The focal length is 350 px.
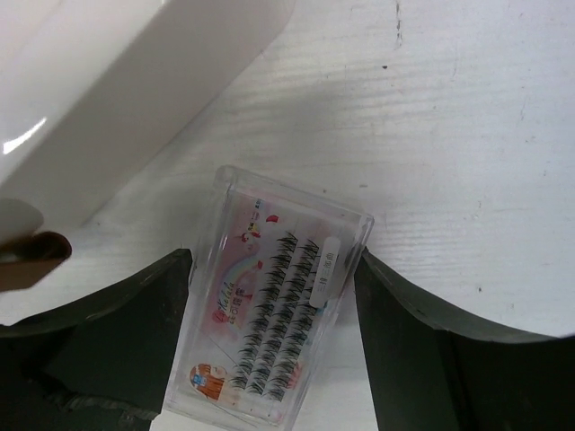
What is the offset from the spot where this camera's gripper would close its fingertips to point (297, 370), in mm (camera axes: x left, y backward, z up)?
(-11, -9, -51)

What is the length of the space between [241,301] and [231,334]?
18mm

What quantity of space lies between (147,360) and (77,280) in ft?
0.256

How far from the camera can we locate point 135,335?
9.5cm

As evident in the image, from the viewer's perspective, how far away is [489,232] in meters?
0.143

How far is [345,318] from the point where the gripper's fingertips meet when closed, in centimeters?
4.2

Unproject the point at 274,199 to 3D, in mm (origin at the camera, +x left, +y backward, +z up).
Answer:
(5, -138, 8)

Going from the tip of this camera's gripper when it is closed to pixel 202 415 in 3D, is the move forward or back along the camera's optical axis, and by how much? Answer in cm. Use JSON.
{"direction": "forward", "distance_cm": 2.0}

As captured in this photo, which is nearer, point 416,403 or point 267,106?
point 416,403

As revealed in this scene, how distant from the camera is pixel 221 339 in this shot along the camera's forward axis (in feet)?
0.502

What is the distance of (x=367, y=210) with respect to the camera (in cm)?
14.3

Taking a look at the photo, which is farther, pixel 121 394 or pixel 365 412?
pixel 365 412

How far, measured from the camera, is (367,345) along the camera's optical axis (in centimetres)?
12.7

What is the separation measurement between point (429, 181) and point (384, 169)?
1.9 cm

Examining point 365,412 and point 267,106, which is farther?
point 365,412

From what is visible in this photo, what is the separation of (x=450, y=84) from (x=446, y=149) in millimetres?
24

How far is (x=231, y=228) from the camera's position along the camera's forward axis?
0.139m

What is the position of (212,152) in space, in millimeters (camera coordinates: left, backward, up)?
(30, -141, 27)

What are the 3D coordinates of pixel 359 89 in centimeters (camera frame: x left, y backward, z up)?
(-2.7, -13.2, 5.0)

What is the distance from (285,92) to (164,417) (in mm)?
165

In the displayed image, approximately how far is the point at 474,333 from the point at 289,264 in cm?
8.1

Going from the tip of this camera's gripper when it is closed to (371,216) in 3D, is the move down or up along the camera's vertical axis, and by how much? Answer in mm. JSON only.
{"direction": "up", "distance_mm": 18}

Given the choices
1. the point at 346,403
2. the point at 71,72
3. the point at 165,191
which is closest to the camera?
the point at 71,72

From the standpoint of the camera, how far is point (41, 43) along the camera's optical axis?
6.3 centimetres

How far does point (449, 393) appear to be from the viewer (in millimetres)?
64

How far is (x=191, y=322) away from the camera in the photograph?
0.154m

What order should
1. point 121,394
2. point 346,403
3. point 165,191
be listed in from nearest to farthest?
point 121,394
point 165,191
point 346,403
